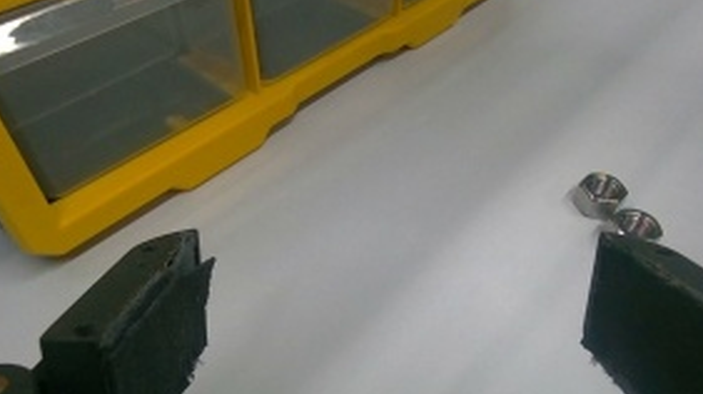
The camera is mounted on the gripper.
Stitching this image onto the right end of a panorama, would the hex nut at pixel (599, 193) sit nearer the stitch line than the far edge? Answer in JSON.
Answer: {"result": "no"}
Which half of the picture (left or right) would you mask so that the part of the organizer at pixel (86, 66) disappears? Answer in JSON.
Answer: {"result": "left"}
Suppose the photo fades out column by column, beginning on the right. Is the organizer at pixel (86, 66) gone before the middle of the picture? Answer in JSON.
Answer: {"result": "no"}
